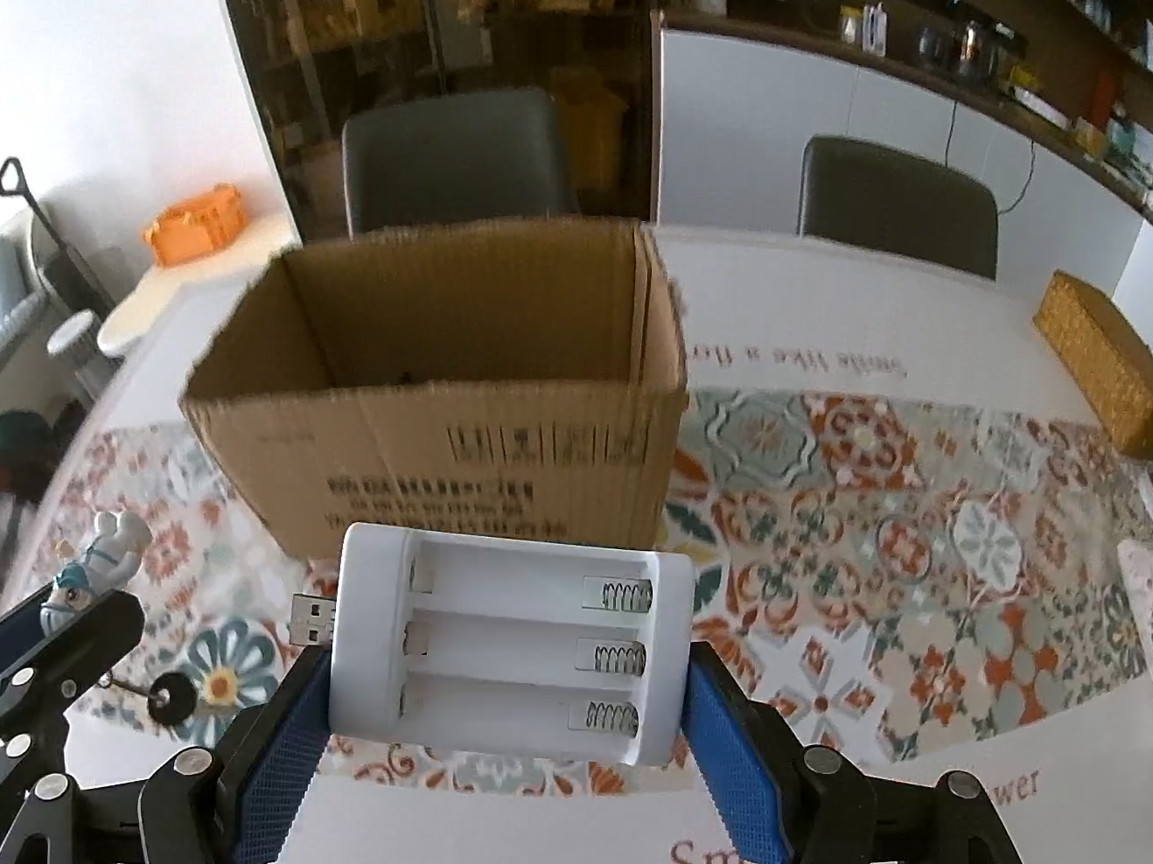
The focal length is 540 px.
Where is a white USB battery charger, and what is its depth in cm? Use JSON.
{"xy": [544, 650], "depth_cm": 10.6}
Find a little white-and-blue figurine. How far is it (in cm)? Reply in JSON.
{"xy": [112, 559], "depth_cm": 12.6}
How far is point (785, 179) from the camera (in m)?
0.82
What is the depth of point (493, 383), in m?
0.38
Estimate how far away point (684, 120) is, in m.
0.77
